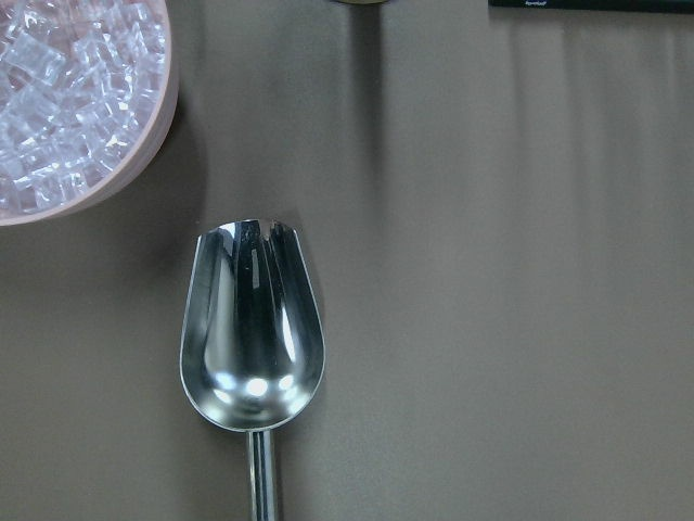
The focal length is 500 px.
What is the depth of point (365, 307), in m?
0.39
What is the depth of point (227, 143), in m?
0.39
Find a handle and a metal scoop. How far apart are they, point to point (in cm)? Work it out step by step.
Handle: at (261, 460), depth ≈ 33.3 cm
Metal scoop: at (252, 342), depth ≈ 35.5 cm
Difference across the image ≈ 7.6 cm
Depth difference = 35.5 − 33.3 = 2.2 cm
Distance = √(difference across the image² + depth difference²) = √(7.6² + 2.2²) = 7.9 cm
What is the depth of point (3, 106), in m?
0.32
